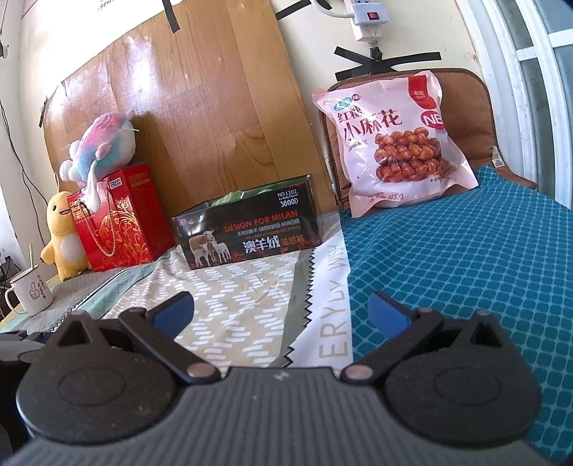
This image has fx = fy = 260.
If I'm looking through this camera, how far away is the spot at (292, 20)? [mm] approx. 407 mm
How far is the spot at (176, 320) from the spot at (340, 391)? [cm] approx. 7.8 cm
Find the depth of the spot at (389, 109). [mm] approx. 363 mm
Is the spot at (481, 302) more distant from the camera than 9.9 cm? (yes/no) yes
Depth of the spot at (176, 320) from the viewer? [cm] approx. 10.3 cm
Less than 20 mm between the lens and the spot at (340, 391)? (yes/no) no
